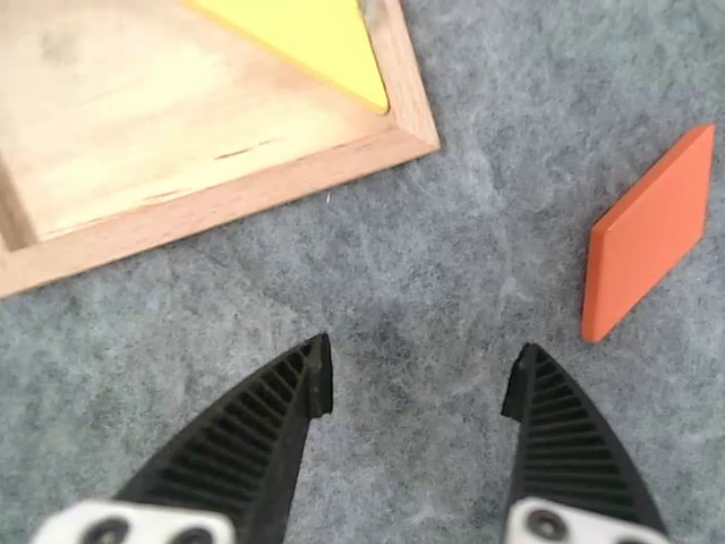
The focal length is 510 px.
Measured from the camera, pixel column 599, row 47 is 6 inches away.
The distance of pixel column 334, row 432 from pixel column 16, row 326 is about 4 inches.
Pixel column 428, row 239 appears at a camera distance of 6 inches.
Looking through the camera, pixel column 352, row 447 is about 6 inches away.
